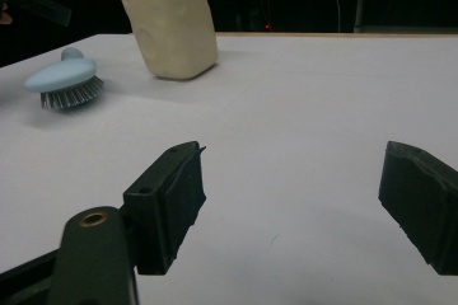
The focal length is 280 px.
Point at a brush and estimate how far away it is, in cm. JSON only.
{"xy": [66, 81], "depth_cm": 28.7}
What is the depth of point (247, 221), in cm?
16.7
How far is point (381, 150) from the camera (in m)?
0.207
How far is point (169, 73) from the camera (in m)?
0.350
